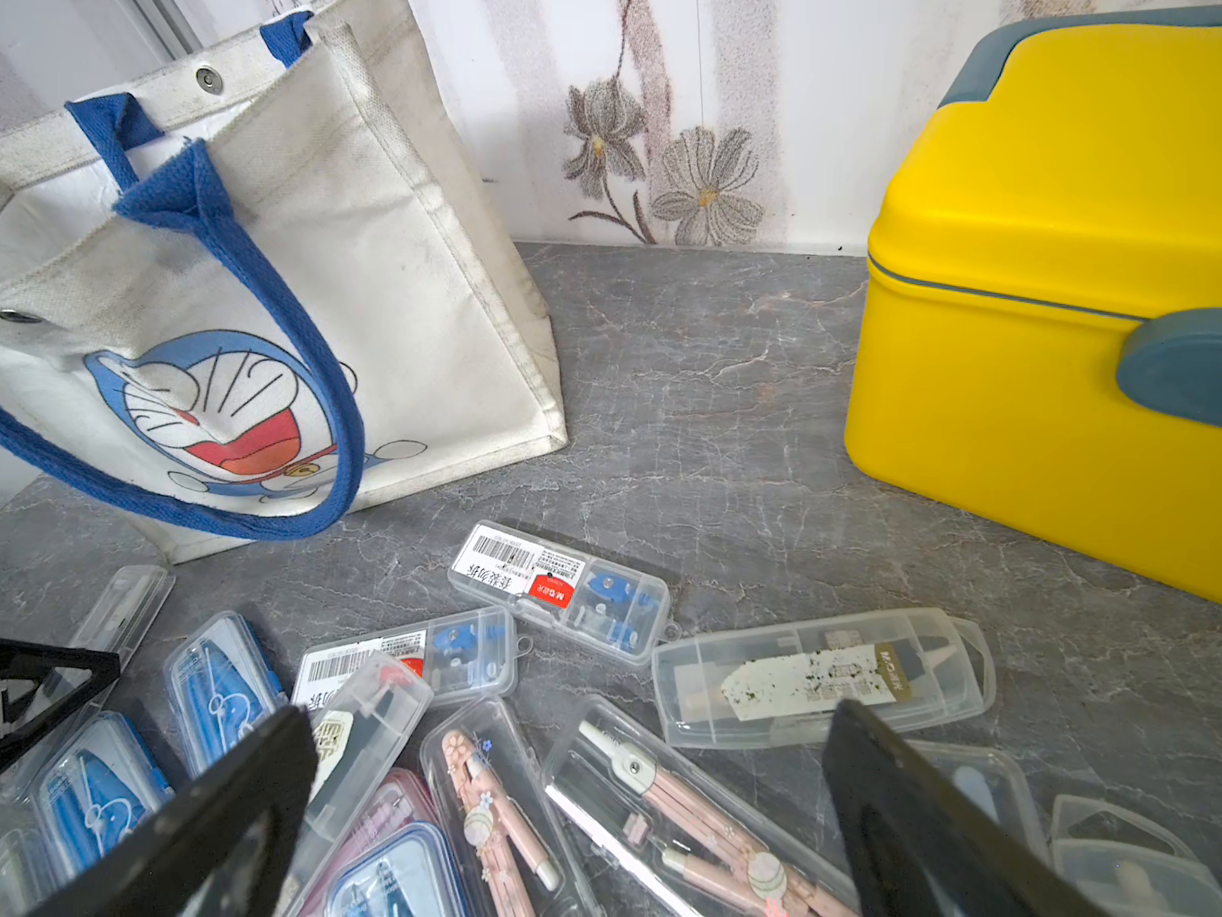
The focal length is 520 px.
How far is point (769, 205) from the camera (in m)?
0.42
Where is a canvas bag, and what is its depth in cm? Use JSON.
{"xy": [261, 351], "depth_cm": 23.5}
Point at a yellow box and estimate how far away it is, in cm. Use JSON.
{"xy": [1076, 237], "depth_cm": 15.5}
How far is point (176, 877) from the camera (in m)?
0.07
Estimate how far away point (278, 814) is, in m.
0.09
